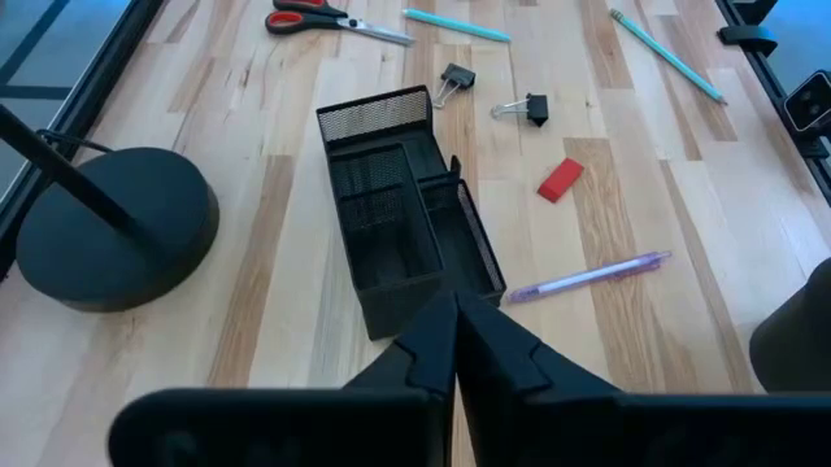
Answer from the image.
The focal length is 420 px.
Of the small red block and the purple pen, the manipulator's fingertips sit nearer to the purple pen.
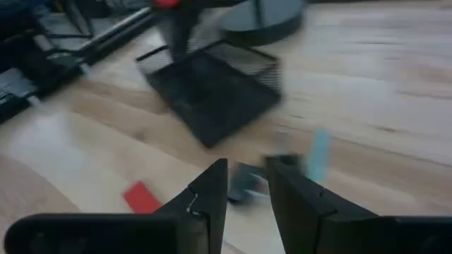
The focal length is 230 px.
Of the pen and the black organizer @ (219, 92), the manipulator's fingertips sit nearer to the pen.
